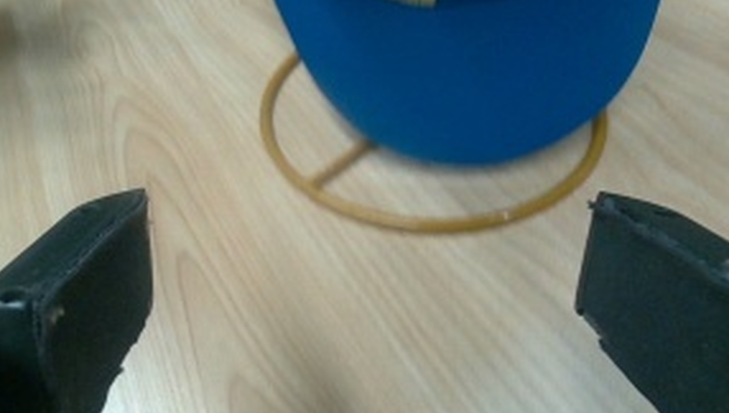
Operator: Say the depth of the surface at x=317, y=396. [cm]
Robot: ~17.6 cm
Operator: Need the farther of the surface at x=373, y=243 and the surface at x=67, y=365 from the camera.
Robot: the surface at x=373, y=243
Operator: Who's closer to the camera, the surface at x=59, y=36 or the surface at x=177, y=225?
Robot: the surface at x=177, y=225
Operator: Which of the surface at x=235, y=411 and the surface at x=276, y=174 is at the front, depth-wise?
Robot: the surface at x=235, y=411
